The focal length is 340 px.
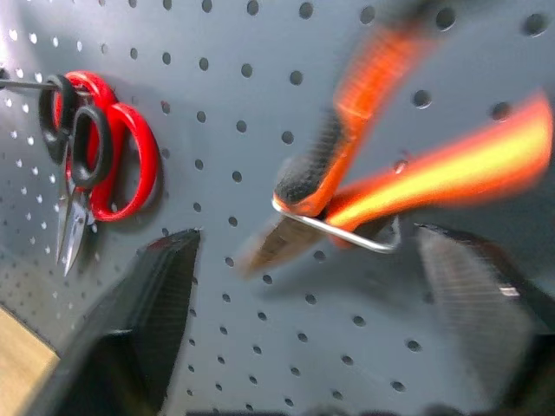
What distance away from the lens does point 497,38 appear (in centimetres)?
10.3

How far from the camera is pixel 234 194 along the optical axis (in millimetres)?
167

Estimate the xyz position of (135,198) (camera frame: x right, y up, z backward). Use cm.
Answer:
(-7.7, 0.5, -19.3)

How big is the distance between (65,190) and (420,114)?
23.4cm

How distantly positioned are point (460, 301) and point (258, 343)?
0.13m

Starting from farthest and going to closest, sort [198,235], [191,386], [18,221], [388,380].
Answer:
[18,221] → [191,386] → [388,380] → [198,235]

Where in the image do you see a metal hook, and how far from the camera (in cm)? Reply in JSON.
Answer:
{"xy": [346, 234], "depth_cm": 12.0}

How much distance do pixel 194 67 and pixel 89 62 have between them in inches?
3.15

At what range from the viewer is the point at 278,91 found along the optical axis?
141mm

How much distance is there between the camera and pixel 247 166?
15.9 cm

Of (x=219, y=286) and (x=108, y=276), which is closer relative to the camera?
(x=219, y=286)

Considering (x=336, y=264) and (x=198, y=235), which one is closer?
(x=198, y=235)

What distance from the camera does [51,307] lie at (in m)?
0.32

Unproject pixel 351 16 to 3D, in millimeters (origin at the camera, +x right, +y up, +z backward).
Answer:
(27, 67, -119)

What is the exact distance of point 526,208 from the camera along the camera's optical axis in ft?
0.35

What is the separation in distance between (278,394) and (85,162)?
0.18 metres

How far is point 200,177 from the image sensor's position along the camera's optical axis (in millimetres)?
175

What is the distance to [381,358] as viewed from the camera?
15.5 centimetres
